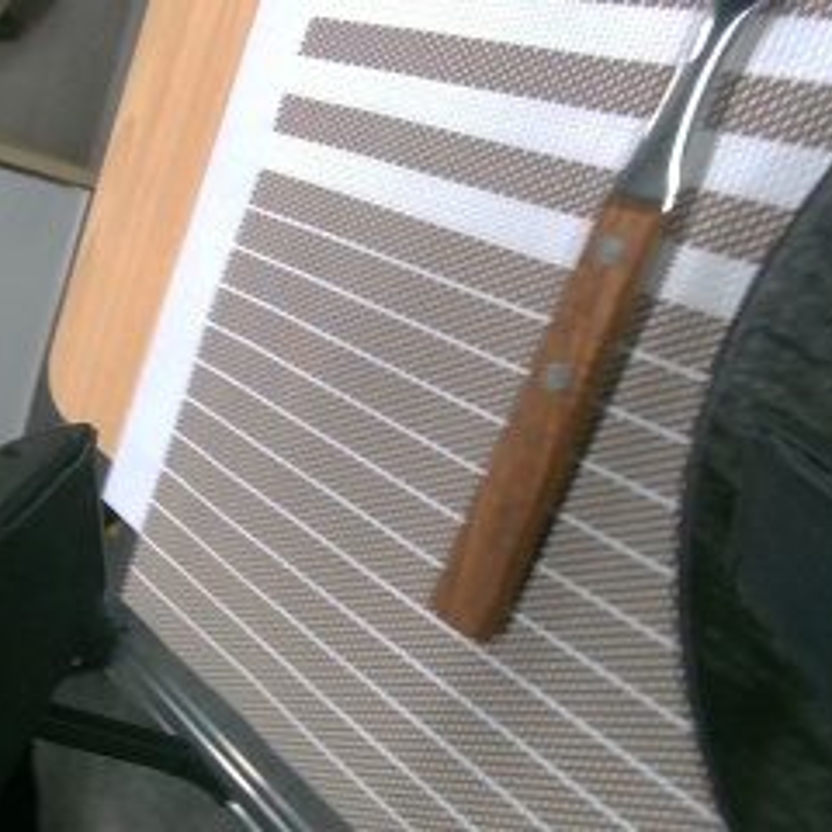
- What's the biggest dimension of the wooden handle? A rough figure will do.
- 10 cm
- For this image, determine the depth of the wooden handle. A rough figure will do.
- 16 cm
